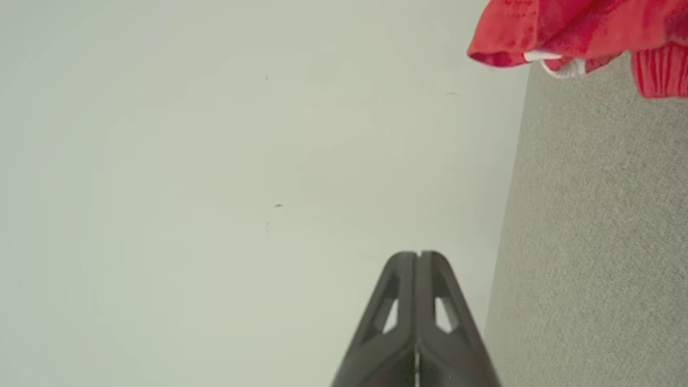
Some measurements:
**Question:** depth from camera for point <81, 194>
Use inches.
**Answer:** 25.4 inches

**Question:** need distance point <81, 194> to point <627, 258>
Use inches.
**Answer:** 24.1 inches

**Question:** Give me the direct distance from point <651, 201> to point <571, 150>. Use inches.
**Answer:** 3.6 inches

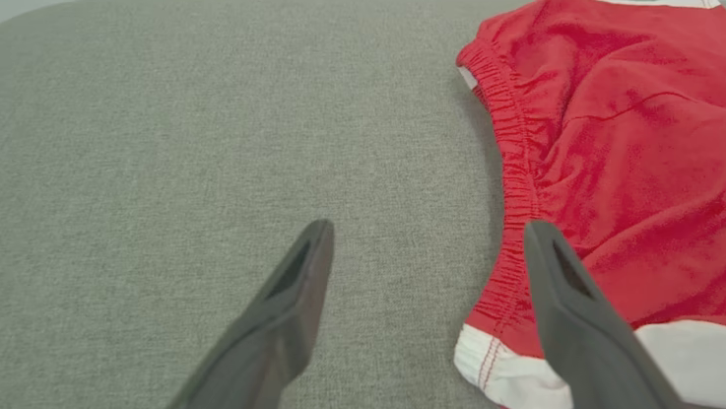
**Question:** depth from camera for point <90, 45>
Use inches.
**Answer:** 13.6 inches

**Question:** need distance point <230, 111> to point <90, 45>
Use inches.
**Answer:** 5.5 inches

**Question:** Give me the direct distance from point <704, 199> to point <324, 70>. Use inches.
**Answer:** 8.7 inches

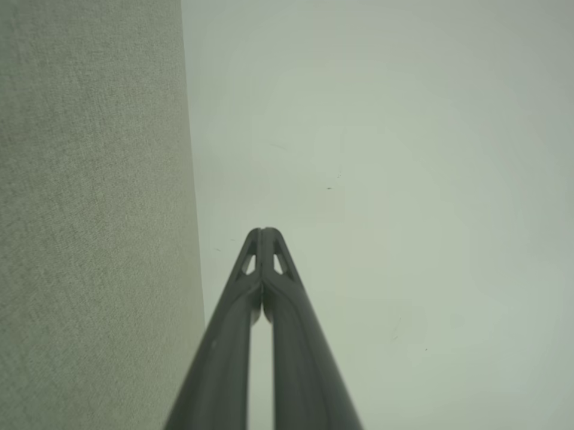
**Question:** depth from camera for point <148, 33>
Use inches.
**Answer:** 7.5 inches

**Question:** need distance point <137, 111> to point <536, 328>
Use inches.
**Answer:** 39.6 inches

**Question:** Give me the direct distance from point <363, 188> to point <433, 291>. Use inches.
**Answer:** 12.9 inches

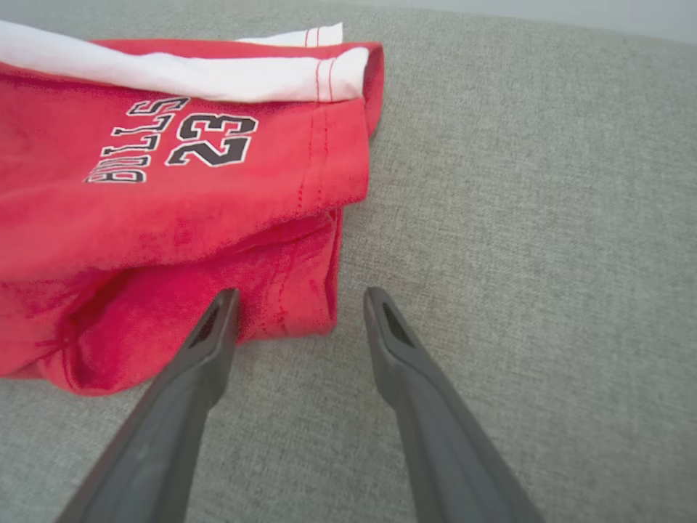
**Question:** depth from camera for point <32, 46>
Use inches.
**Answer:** 5.0 inches

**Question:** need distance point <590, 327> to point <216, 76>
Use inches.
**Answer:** 6.0 inches

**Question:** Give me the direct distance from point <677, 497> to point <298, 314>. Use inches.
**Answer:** 4.2 inches

